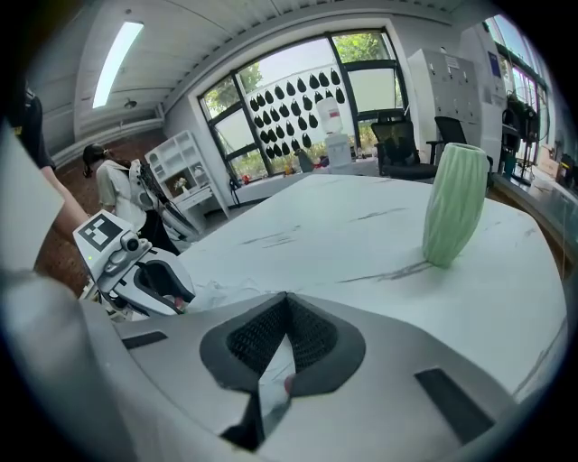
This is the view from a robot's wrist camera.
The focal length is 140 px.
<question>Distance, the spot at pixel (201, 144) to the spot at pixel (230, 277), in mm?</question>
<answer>3244 mm</answer>
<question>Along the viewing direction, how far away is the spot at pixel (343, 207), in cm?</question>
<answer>28.1 cm</answer>
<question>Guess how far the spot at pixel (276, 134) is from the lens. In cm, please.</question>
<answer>217.6 cm</answer>
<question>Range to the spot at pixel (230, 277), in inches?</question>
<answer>8.3 in</answer>
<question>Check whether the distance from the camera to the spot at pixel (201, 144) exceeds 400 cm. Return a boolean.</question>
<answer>false</answer>
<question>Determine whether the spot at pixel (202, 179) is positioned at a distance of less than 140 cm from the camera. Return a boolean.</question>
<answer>false</answer>
